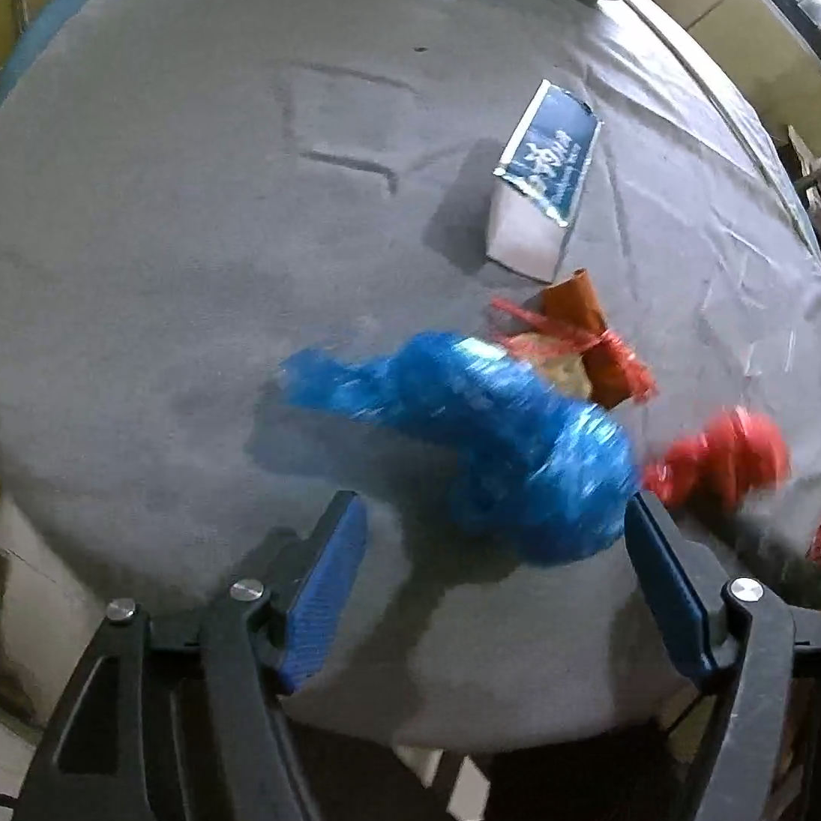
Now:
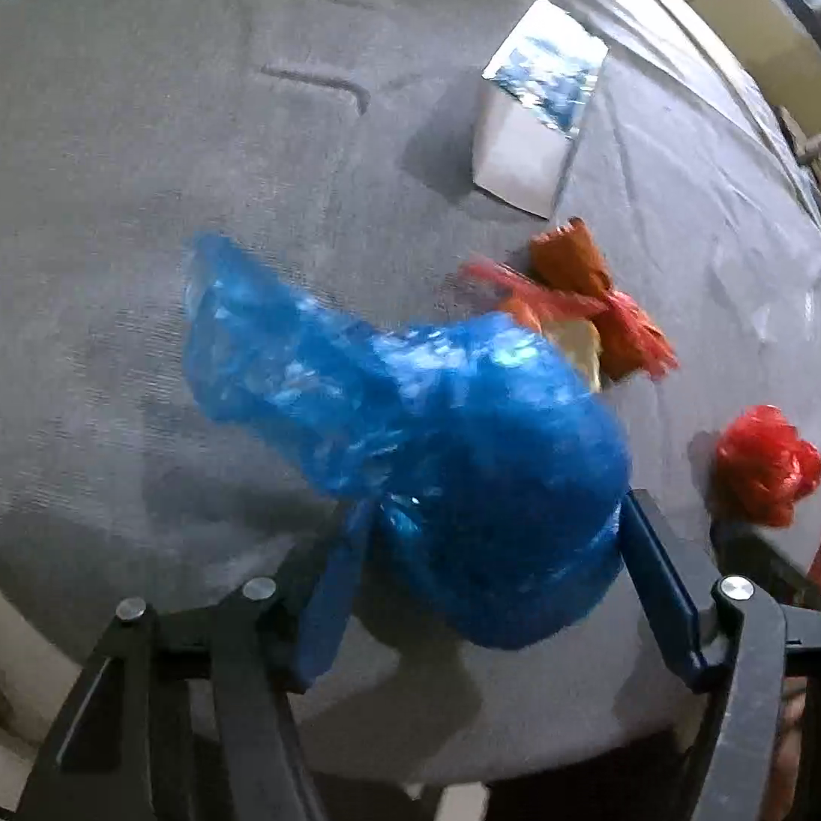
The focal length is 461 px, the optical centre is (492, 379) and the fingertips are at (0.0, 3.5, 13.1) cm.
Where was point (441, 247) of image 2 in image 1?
[462, 311]
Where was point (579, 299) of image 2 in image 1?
[578, 332]
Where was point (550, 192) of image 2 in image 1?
[553, 258]
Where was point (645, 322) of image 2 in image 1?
[633, 357]
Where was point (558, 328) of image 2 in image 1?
[558, 362]
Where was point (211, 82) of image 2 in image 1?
[263, 165]
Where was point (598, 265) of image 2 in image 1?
[596, 307]
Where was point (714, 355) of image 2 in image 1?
[700, 387]
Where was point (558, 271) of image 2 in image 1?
[562, 308]
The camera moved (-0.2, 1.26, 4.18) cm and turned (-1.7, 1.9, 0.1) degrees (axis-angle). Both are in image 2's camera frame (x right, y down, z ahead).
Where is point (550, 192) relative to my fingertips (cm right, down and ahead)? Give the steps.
In image 1: (553, 258)
Lens distortion: too large to triangulate
Estimated depth ≈ 17.8 cm
Right of the camera ≈ 2.4 cm
Down from the camera ≈ -7.7 cm
From the fingertips = (right, down, depth) - fingertips = (2.4, -7.7, 17.8) - (0.0, 3.5, 13.1) = (2.4, -11.2, 4.7) cm
Between the fingers? no
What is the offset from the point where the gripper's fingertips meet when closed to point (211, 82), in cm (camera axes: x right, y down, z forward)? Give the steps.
In image 1: (263, 165)
Lens distortion: too large to triangulate
Estimated depth ≈ 12.5 cm
Right of the camera ≈ -10.8 cm
Down from the camera ≈ -11.4 cm
From the fingertips = (right, down, depth) - fingertips = (-10.8, -11.4, 12.5) - (0.0, 3.5, 13.1) = (-10.8, -14.9, -0.6) cm
Between the fingers? no
